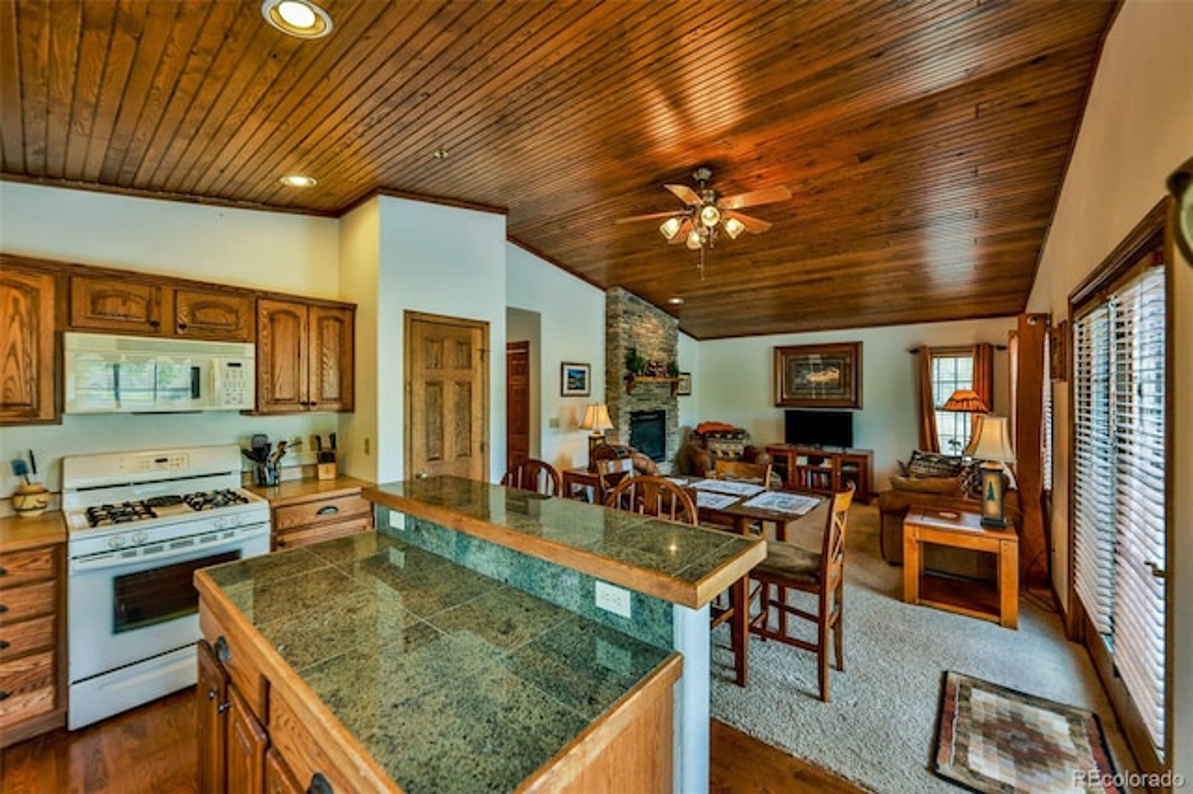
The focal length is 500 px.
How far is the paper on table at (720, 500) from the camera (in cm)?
339.6
